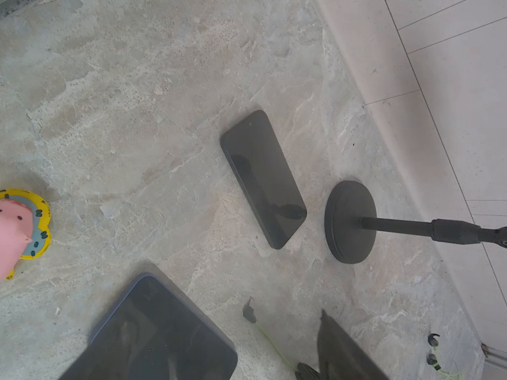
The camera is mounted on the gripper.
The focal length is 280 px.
- the black phone at column 250, row 143 left-right offset from the fingertips: Right 0.9 inches
- L/R of the toy pig w.r.t. gripper: Left
- the black phone at column 250, row 143 offset from fingertips along pointing direction: 8.9 inches
- the toy pig forward offset from the jaw tips along the gripper's pointing direction: 2.7 inches
